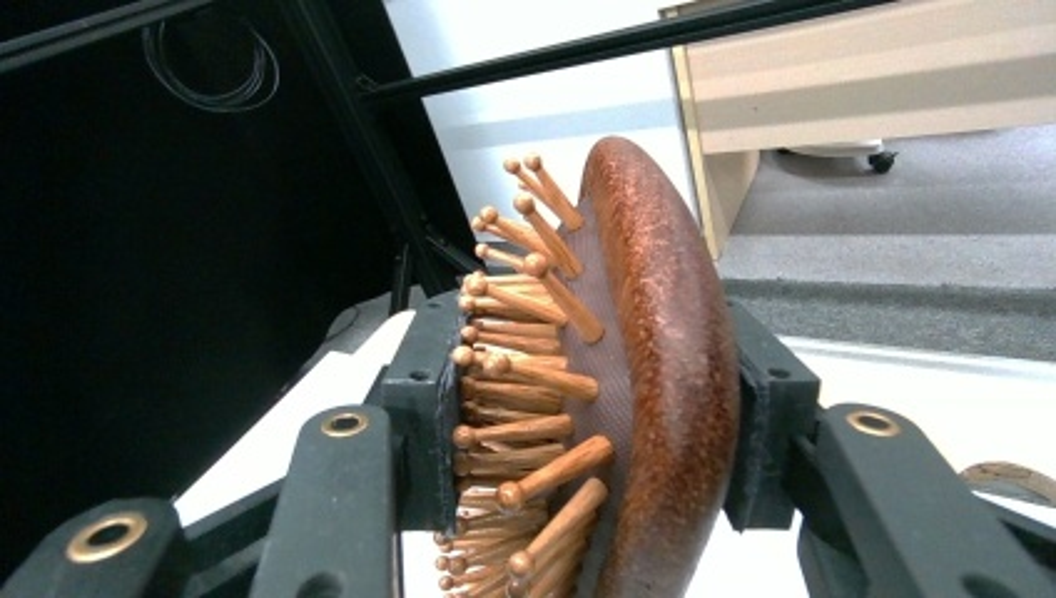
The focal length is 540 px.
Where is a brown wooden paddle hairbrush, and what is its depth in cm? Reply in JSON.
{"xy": [596, 357], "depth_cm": 8.6}
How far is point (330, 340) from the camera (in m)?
1.59
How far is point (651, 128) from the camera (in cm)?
132.3
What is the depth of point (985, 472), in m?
0.29
